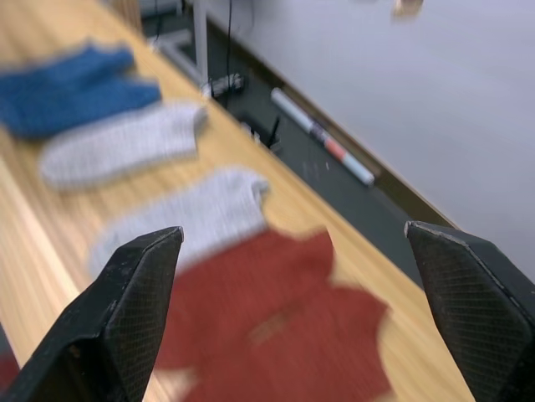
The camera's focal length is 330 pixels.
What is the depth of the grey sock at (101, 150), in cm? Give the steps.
Actual size: about 19.8 cm
Endpoints: (40, 169), (205, 119)
Size in the image = sqrt((205 - 40)^2 + (169 - 119)^2) = 172 px
Depth = focal length * actual size / size in the image = 330 * 19.8 / 172 = 38.0 cm
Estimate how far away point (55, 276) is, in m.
0.281
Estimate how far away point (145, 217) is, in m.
0.323
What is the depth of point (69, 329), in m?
0.058
